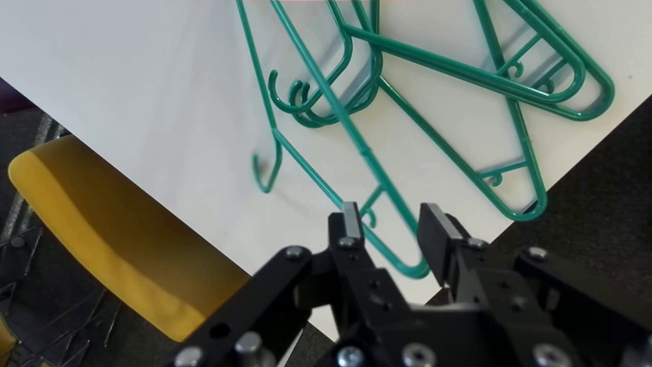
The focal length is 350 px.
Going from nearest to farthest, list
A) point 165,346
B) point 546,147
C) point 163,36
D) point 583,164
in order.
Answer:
point 546,147, point 163,36, point 583,164, point 165,346

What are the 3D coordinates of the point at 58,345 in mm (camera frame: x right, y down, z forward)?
(-1617, 1000, 2152)

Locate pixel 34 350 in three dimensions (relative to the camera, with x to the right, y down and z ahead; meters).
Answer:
(-1.736, 1.018, 2.117)

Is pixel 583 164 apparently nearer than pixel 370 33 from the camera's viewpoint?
No

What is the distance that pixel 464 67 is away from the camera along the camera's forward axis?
0.354 m

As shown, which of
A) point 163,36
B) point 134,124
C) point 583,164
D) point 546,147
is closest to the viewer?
point 546,147

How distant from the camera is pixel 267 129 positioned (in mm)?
459

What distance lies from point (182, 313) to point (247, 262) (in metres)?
0.187

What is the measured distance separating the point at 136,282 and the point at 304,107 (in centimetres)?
46.7

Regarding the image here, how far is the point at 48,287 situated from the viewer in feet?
6.740

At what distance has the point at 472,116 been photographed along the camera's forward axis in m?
0.374

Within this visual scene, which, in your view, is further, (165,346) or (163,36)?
(165,346)

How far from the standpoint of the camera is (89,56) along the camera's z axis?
0.516 m

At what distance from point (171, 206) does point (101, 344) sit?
202.7 centimetres

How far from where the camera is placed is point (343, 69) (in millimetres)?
393

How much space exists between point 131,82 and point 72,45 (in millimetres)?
113

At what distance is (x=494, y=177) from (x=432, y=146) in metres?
0.075

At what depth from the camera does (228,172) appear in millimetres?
499

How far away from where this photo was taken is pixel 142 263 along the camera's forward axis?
2.136 feet

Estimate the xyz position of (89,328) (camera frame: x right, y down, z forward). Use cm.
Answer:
(-133.9, 84.1, 202.4)

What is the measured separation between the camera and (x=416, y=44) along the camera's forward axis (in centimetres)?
37.1

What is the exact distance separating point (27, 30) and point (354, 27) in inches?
20.53
